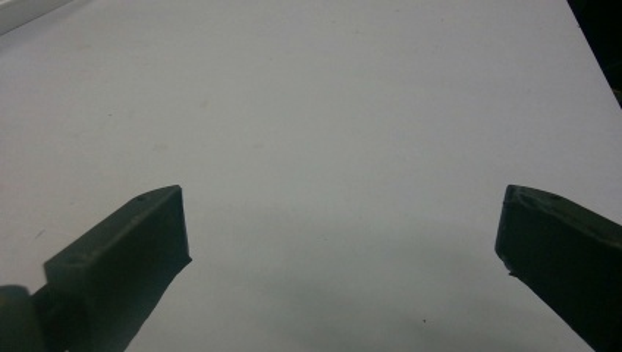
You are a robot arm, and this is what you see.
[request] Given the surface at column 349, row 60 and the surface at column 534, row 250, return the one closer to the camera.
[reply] the surface at column 534, row 250
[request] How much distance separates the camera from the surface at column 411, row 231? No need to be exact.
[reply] 14cm
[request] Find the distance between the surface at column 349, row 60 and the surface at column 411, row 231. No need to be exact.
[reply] 15cm
